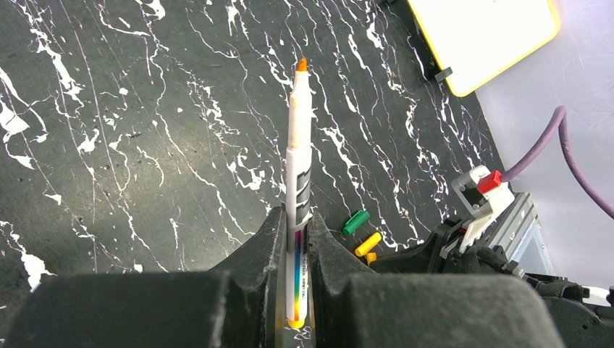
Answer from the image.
1. Please determine whether the spot at (210, 244) is closer to the camera than the spot at (303, 140).
Nope
2. Give the 3D distance separating the spot at (82, 64) and the spot at (155, 162). A rough figure will do.
98 mm
3. Tell me whether the spot at (404, 36) is closer to the camera than the spot at (82, 64).
Nope
4. Determine whether the spot at (512, 172) is located at a distance greater than 100 mm from the camera.
Yep
5. Check which of the spot at (487, 38) and the spot at (155, 162) is farther from the camera.
The spot at (487, 38)
6. Estimate how far the spot at (210, 244) lies from the spot at (404, 36) in the physical scene. A rough figure will do.
449 mm
